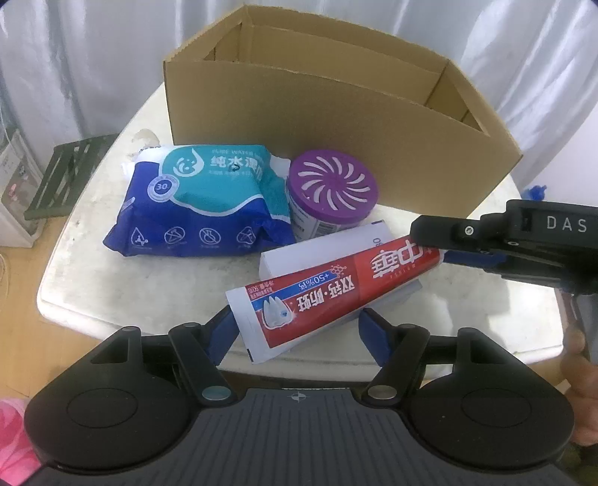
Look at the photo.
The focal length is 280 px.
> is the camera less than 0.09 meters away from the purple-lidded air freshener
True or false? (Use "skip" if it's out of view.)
false
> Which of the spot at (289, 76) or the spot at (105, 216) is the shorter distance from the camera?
spot at (289, 76)
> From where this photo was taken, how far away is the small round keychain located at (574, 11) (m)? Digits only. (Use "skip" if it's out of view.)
skip
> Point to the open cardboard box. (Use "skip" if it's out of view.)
(336, 123)
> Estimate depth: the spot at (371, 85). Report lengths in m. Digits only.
0.340
